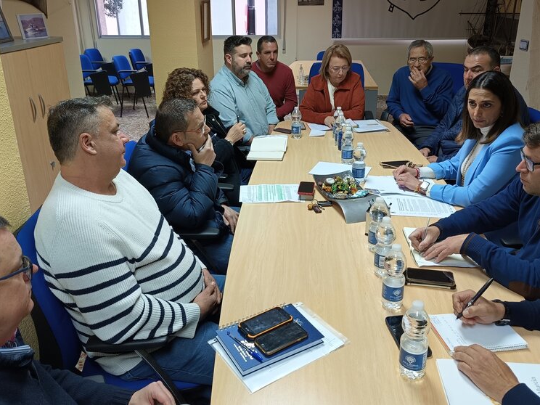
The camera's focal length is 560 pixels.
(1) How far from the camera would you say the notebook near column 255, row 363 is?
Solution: Depth: 1.28 meters.
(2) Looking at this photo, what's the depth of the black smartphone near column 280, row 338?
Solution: About 1.34 meters from the camera.
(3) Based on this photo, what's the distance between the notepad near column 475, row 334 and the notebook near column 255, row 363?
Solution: Looks like 0.55 meters.
